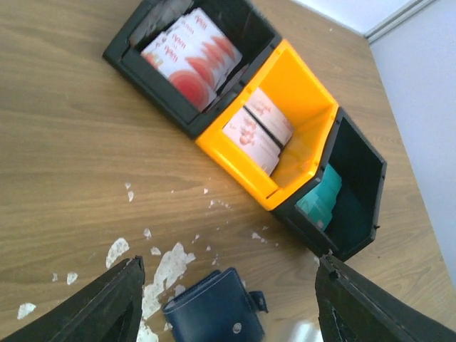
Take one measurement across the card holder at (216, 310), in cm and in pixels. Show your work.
Physical span ≈ 9.9 cm
Edge pixels: (165, 304), (266, 304)
Span in the image = 266 − 165 = 101 px
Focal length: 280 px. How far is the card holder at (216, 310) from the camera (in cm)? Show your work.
Distance from the camera = focal length × physical span / span in the image = 280 × 9.9 / 101 = 27.4 cm
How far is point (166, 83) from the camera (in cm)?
27.4
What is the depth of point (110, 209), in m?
0.254
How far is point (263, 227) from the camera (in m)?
0.350
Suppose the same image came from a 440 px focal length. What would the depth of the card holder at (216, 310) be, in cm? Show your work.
Distance from the camera = focal length × physical span / span in the image = 440 × 9.9 / 101 = 43.1 cm
